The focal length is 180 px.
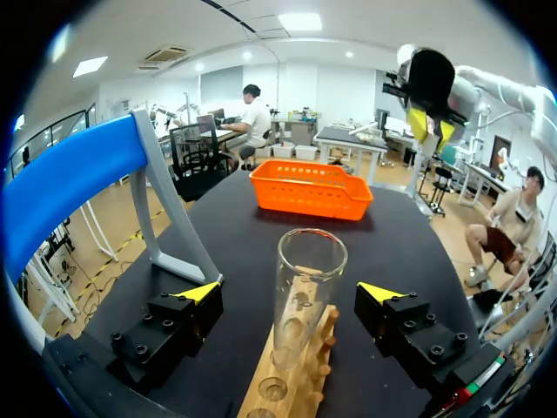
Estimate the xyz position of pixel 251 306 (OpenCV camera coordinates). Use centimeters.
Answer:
(-5.1, 13.0, 24.4)

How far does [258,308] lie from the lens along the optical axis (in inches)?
9.55

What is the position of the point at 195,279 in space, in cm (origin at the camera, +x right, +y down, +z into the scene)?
(-15.1, 10.1, 26.6)

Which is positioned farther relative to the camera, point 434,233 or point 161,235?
point 434,233

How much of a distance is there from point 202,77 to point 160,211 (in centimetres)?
532.2

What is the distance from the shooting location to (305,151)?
3385mm

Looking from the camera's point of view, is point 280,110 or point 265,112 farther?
point 280,110

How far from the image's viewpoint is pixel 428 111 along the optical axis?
0.563 ft

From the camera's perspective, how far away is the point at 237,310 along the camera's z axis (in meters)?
0.237

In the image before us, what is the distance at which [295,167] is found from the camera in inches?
20.59

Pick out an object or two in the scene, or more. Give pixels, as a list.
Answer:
- test tube (310, 269)

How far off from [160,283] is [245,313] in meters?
0.167

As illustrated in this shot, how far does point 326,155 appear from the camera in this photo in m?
1.710

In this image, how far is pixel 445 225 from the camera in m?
1.738

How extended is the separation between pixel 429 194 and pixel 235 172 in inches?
126.76

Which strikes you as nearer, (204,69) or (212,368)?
(212,368)

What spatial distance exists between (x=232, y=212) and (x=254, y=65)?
566.0 centimetres

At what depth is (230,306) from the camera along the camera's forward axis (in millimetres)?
241
